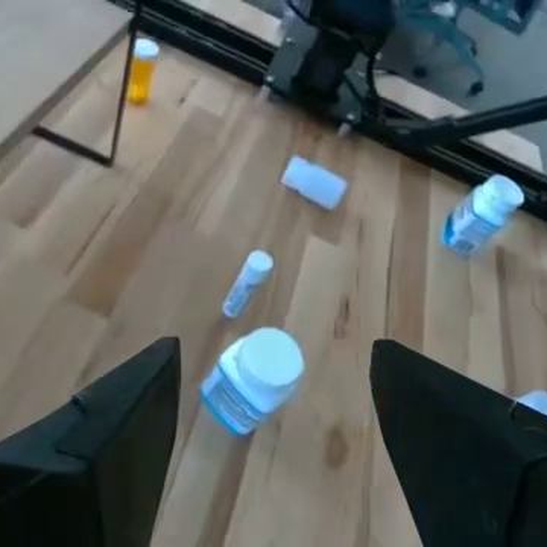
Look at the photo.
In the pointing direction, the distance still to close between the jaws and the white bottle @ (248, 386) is 17.1cm.
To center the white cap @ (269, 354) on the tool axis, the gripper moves 0.7cm to the right and 9.4cm down.
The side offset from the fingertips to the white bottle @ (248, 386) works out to 0.6cm to the left.
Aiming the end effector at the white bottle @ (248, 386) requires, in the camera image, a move down.
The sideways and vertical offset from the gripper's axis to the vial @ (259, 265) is 0.2cm to the right and 5.8cm down.
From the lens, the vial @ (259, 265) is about 35.8cm away.
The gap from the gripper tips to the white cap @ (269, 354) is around 19.9cm.
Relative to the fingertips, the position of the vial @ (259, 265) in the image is higher.
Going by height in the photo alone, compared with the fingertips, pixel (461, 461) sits lower.
